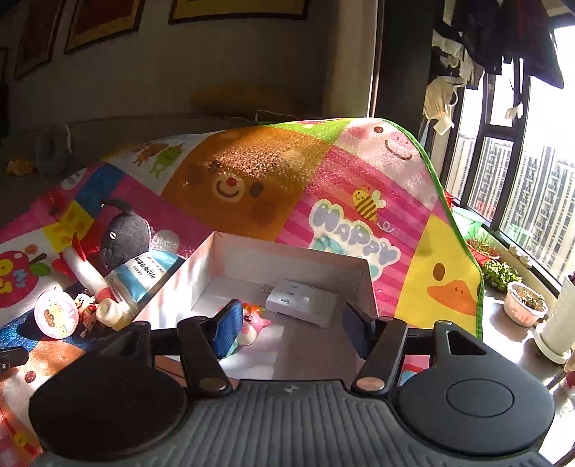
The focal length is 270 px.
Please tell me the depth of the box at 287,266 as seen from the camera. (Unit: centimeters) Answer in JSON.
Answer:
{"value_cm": 32.7}
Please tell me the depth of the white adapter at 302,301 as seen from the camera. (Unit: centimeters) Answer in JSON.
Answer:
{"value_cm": 30.5}
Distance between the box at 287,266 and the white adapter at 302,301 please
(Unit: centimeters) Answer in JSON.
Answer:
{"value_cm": 4.8}
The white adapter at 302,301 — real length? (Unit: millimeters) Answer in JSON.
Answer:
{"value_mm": 75}
